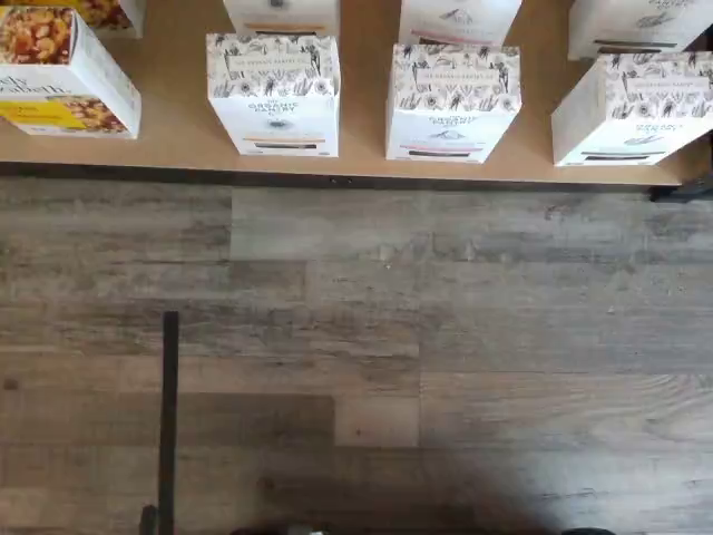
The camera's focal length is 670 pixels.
**Question:** Tell me the distance from the viewpoint to pixel (413, 205).
1. 887 millimeters 2. 497 millimeters
**Answer:** 1

**Question:** Tell me the distance from the viewpoint to pixel (400, 422).
1. 1460 millimeters 2. 849 millimeters
**Answer:** 2

**Question:** Tell me the distance from the viewpoint to pixel (320, 21).
1. 7340 millimeters 2. 756 millimeters 3. 1613 millimeters 4. 3441 millimeters
**Answer:** 2

